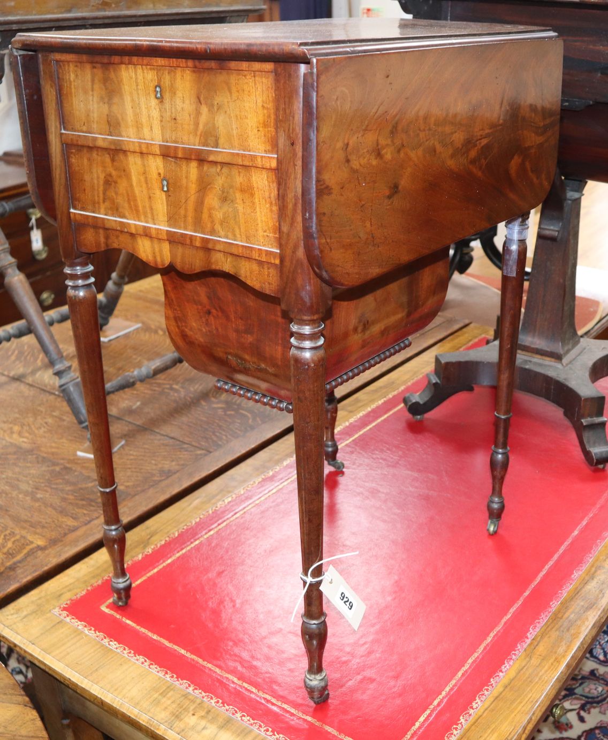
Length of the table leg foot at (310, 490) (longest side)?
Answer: 0.40 m
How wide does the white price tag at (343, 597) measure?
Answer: 0.03 m
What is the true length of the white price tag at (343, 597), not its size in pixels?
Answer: 0.07 m
